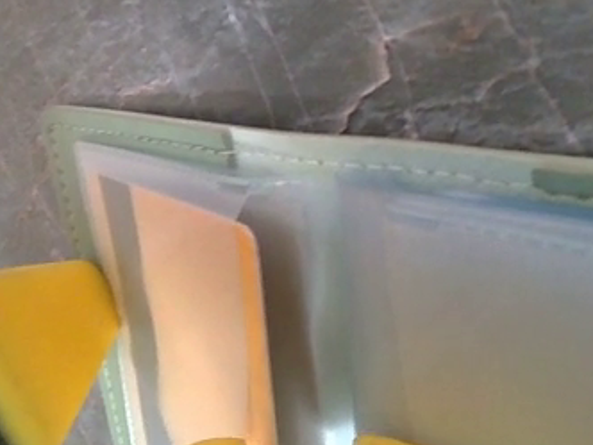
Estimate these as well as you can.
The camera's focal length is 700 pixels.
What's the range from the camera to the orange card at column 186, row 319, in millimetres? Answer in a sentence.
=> In camera coordinates, the orange card at column 186, row 319 has a depth of 118 mm.
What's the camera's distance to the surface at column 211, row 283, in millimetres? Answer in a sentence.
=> The depth of the surface at column 211, row 283 is 109 mm.
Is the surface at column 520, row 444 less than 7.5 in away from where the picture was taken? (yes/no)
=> yes
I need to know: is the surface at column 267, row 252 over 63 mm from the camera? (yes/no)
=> yes
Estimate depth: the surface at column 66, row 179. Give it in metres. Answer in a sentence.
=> The surface at column 66, row 179 has a depth from the camera of 0.14 m.
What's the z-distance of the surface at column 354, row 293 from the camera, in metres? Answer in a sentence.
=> Along the camera's viewing axis, the surface at column 354, row 293 is 0.09 m out.
